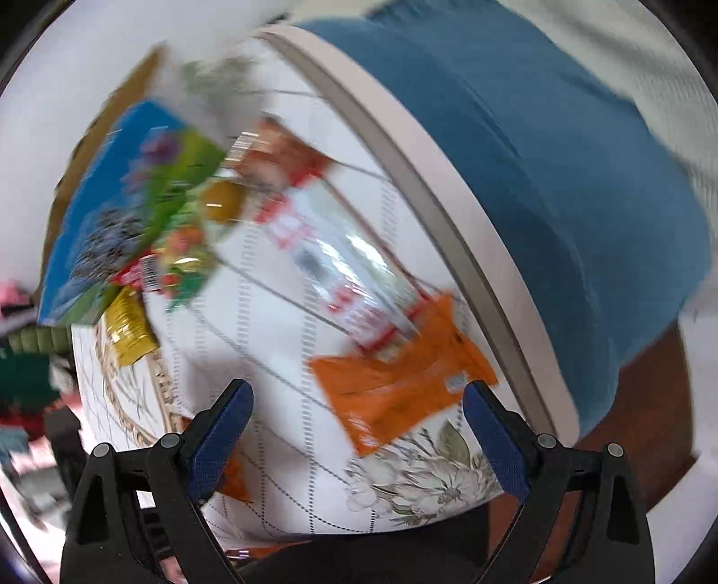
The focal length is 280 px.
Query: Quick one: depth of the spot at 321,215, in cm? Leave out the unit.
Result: 17.9
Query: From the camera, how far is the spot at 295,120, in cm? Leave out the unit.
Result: 18.6
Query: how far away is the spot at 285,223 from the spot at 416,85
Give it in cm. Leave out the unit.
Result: 17.0
